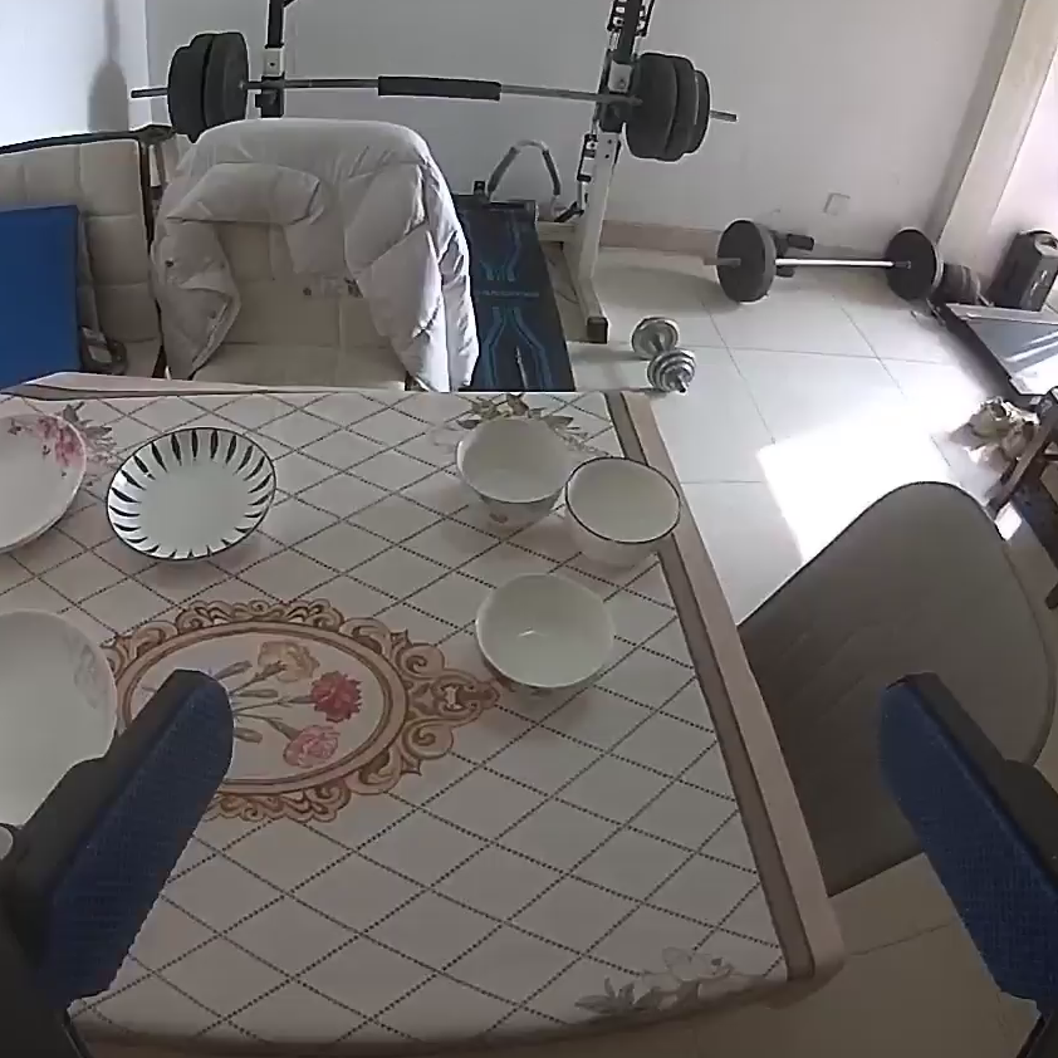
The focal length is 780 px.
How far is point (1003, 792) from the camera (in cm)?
8.3
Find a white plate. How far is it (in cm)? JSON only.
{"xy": [192, 494], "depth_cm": 74.8}
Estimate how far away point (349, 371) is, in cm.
139.5
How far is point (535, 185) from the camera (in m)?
2.438
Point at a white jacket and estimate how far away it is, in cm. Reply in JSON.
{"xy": [359, 200], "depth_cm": 125.5}
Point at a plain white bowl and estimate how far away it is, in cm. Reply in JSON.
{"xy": [542, 631], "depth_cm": 67.6}
